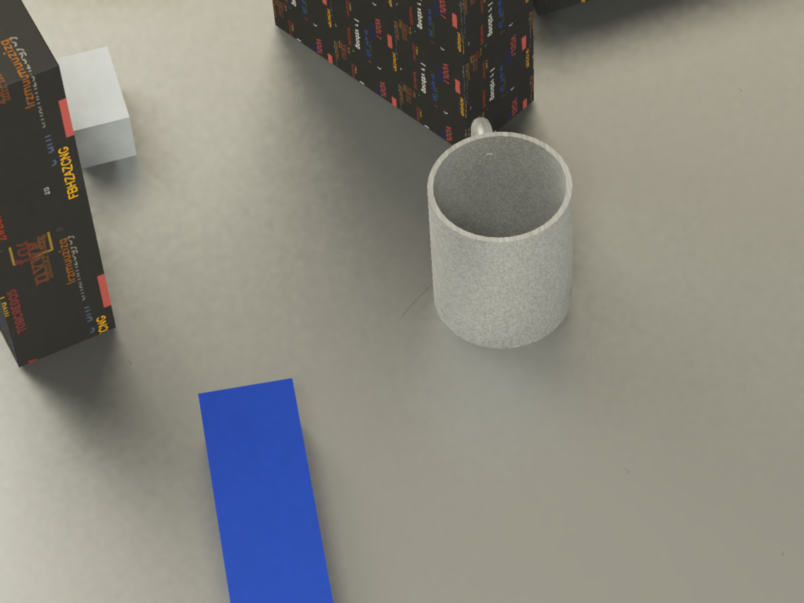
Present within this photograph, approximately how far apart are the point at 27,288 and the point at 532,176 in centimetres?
28.0

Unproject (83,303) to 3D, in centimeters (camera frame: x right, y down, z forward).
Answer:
(-17.4, 0.1, 144.4)

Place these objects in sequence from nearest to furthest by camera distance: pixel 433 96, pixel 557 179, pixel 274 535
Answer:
1. pixel 274 535
2. pixel 557 179
3. pixel 433 96

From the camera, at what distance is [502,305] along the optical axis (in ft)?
4.664

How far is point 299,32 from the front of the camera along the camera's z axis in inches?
62.74

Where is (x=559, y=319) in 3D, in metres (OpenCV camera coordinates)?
(0.087, 0.010, 1.456)

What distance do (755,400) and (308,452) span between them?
242 mm

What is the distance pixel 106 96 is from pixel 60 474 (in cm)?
24.4

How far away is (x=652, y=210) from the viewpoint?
1.507 metres

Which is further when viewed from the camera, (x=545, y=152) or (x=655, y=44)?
(x=655, y=44)

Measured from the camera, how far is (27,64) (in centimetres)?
130.5

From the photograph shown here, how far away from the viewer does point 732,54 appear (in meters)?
1.578

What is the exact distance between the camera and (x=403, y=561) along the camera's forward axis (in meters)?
1.370

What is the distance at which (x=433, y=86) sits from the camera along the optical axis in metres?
1.517

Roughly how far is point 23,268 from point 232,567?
204mm

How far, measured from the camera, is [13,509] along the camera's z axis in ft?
4.597

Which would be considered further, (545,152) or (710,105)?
(710,105)
